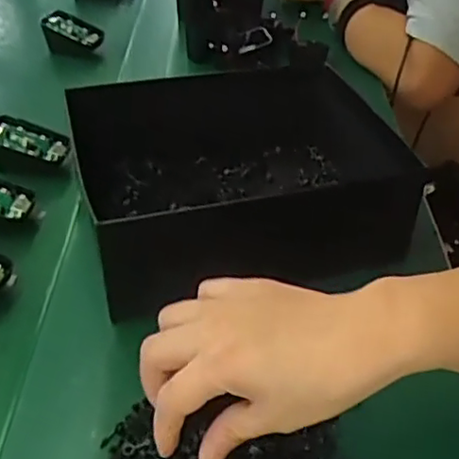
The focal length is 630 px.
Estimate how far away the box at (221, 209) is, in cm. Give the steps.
Opposite edges: (96, 238), (423, 168)
True size ~ 26.8 cm
Apparent size = sqrt((423 - 96)**2 + (238 - 168)**2) = 334 px
Distance = focal length * true size / apparent size = 630 * 26.8 / 334 = 50.6 cm
